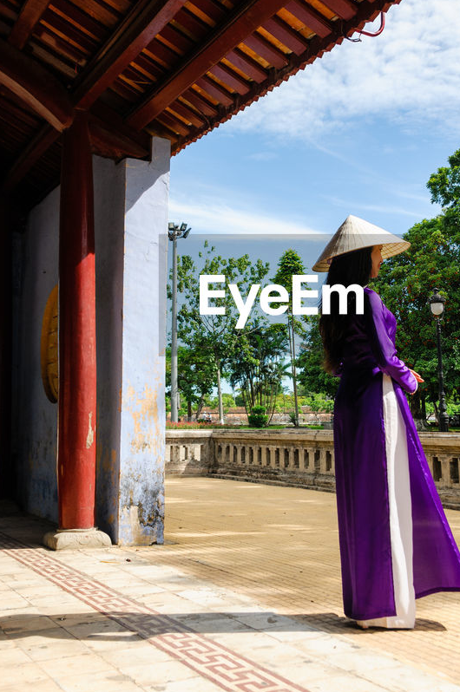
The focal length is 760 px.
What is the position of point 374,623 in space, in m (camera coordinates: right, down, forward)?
(0.75, 1.42, 3.96)

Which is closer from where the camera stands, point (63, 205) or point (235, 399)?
point (63, 205)

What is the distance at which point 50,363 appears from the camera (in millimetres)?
9118

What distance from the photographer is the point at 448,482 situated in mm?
8571

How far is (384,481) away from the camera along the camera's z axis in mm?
3809

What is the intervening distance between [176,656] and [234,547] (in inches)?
126

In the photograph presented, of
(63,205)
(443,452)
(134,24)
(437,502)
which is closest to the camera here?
(437,502)

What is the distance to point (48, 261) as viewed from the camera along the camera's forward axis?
30.7ft

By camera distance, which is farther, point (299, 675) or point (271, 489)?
point (271, 489)

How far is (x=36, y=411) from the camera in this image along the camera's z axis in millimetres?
9597

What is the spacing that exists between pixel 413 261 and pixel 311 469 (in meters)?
14.6

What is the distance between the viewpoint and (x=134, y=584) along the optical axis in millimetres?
5170

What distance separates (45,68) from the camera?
7143mm

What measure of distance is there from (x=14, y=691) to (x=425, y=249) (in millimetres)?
23237

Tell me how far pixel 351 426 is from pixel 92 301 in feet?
11.8

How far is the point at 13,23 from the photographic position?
676cm

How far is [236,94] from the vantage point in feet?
21.3

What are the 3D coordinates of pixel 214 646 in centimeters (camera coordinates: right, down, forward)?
(-7, 139, 363)

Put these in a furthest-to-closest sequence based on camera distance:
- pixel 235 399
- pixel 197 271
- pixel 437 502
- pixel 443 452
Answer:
pixel 235 399, pixel 197 271, pixel 443 452, pixel 437 502

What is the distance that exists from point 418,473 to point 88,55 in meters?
4.96

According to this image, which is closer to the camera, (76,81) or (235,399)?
(76,81)

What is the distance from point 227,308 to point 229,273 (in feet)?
4.82

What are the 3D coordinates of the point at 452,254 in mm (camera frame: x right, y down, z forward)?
(7192, -2958, 23951)
